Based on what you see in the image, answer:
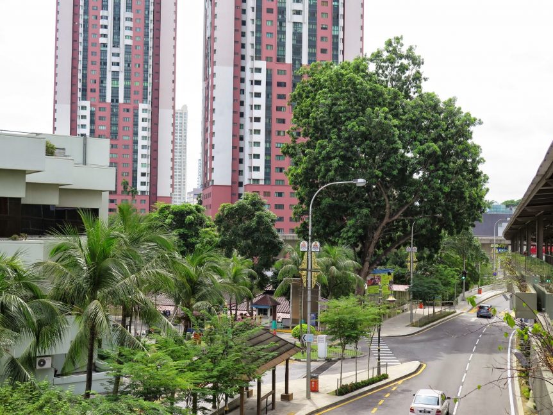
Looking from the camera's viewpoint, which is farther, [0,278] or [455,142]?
[455,142]

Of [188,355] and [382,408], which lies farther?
[382,408]

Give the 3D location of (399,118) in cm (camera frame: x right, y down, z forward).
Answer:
(1142, -826, 5569)

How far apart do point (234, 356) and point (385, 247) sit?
144 ft

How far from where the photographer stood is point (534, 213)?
1228 inches

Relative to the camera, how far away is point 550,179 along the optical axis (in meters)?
19.8

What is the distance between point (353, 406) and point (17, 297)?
18386mm

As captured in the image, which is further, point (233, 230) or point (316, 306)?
point (233, 230)

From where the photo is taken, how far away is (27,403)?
1250cm

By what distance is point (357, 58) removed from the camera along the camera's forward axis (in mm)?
57781

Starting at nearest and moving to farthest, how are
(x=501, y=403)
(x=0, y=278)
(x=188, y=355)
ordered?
(x=0, y=278) → (x=188, y=355) → (x=501, y=403)

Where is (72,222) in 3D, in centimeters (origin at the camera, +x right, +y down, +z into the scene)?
(-1083, 82, 3191)

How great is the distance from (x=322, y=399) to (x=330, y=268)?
2309cm

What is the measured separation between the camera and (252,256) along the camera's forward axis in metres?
62.9

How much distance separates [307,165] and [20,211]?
33.6m

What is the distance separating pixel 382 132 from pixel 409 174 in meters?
5.30

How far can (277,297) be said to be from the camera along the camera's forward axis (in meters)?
61.2

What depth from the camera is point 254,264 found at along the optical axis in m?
64.9

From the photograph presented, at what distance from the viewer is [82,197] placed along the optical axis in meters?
32.1

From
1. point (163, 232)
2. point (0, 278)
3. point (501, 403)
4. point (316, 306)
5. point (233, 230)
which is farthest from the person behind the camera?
point (233, 230)

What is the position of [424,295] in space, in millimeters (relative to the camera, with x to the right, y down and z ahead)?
(15562, 9229, 63094)

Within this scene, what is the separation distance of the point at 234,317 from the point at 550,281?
12.5 meters

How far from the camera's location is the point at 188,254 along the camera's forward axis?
114 ft
